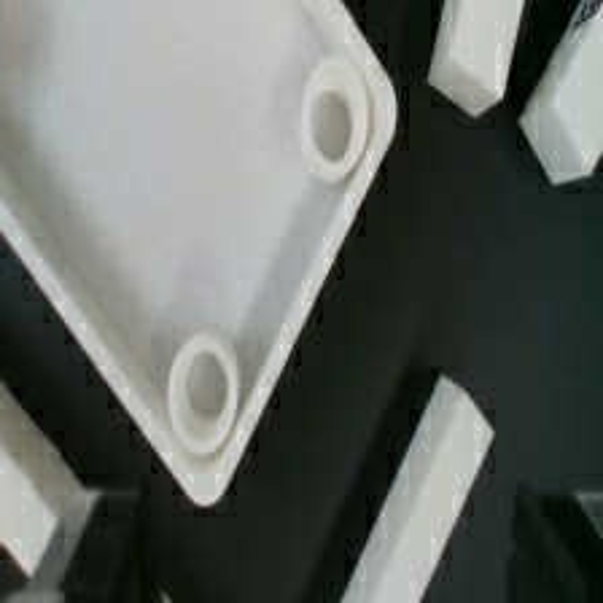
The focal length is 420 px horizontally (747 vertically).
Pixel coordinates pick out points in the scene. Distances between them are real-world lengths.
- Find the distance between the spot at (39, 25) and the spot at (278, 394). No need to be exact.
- Approx. 167 mm.
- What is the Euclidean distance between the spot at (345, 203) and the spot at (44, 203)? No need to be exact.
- Approx. 158 mm.
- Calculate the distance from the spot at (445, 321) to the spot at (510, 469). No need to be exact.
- Approx. 64 mm.
